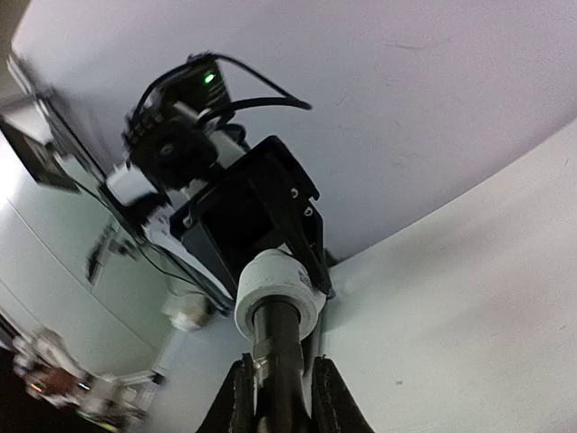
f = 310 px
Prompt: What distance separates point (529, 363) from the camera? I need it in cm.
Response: 24.0

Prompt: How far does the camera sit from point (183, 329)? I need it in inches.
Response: 28.8

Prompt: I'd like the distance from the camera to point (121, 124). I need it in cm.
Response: 59.2

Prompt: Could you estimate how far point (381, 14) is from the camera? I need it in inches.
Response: 16.9

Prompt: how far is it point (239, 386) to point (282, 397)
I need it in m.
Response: 0.013

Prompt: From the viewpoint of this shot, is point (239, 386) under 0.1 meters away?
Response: Yes.

